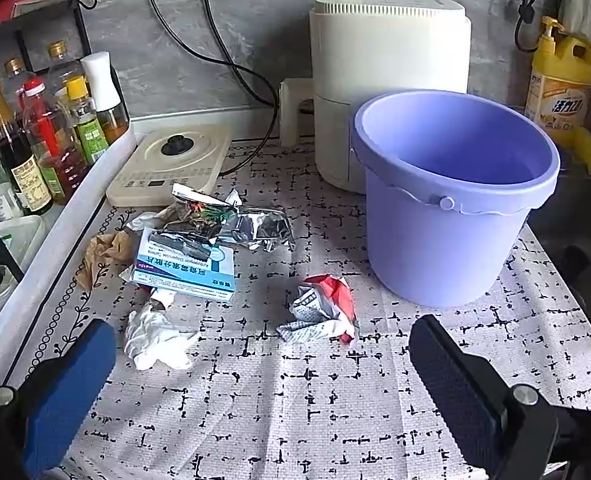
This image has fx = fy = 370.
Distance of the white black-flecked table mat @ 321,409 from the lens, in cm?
29.1
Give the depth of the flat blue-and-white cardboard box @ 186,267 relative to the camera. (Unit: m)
0.361
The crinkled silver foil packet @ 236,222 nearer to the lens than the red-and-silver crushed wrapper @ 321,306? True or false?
false
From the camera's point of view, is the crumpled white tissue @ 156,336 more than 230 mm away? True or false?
true
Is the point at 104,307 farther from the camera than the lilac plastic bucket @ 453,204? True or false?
true
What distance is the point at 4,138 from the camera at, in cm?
42.8
